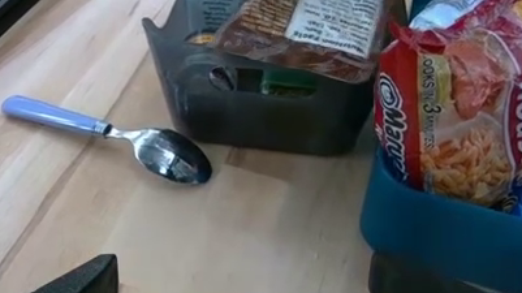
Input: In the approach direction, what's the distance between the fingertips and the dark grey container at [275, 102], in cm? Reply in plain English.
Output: The approach depth from the fingertips to the dark grey container at [275, 102] is about 14.0 cm.
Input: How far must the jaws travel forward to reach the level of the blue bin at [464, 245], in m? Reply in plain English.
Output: For the fingertips to be even with the blue bin at [464, 245], the arm must advance 0.078 m.
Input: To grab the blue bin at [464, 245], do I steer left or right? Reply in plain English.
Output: In the photo, the blue bin at [464, 245] is found to the right of the gripper.
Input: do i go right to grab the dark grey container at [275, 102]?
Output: Yes
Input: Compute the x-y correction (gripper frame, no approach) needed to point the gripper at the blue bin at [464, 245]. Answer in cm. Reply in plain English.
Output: The in-plane displacement from the gripper axis to the blue bin at [464, 245] amounts to 10.8 cm right and 3.2 cm down.
